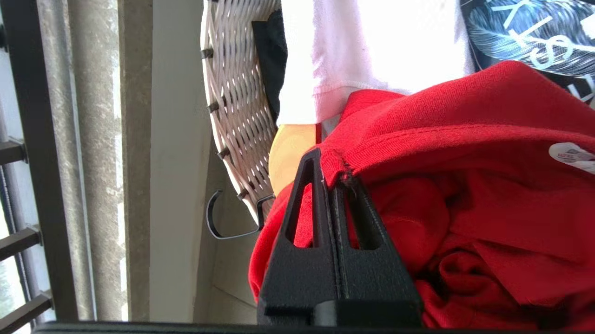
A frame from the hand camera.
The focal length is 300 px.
- Can you tell how far pixel (149,157) is from the camera (cm)? Just the number.
= 41.9
- is the camera less than 90 centimetres away from pixel (168,65)
= Yes
- Depth estimate for pixel (32,262), please. [cm] Just the number.
= 42.6
- Estimate how far pixel (170,77) lies from pixel (80,47) in the physical scene. [cm] Just the number.
= 10.0
- Taking 23 centimetres as the threshold, is pixel (170,77) beyond it from the camera?
= Yes
- What's the 3D distance pixel (149,157) to pixel (168,65) (cm)? Just the number.
= 12.8
